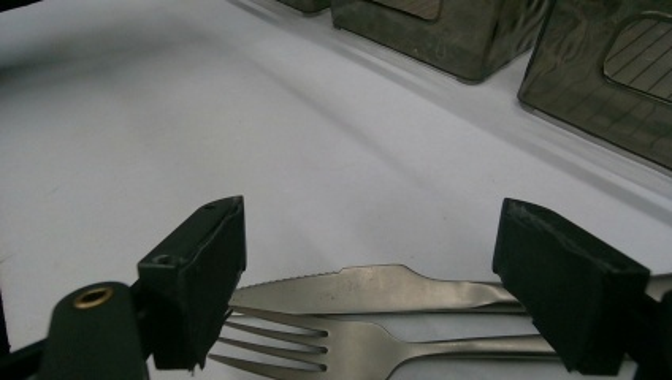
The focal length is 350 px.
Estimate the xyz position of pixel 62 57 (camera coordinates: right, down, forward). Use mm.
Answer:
(-254, -123, 318)

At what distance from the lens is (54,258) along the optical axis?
0.541ft

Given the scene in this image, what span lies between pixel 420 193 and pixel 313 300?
0.238 feet

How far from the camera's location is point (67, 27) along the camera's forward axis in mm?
367

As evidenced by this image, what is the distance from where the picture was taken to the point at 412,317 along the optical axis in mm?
129

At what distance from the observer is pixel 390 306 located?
132 millimetres

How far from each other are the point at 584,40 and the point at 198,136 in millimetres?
214

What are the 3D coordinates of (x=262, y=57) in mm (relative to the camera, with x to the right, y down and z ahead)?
(-60, -107, 279)

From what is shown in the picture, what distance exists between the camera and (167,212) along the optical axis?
0.580ft

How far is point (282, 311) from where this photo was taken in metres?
0.135

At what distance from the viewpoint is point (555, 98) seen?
18.4 cm

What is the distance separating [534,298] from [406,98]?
16.5cm

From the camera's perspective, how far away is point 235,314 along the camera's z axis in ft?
0.447

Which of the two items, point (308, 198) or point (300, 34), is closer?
point (308, 198)

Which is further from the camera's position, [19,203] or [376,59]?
[376,59]

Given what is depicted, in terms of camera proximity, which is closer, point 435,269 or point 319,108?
point 435,269

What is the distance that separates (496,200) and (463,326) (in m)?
0.065
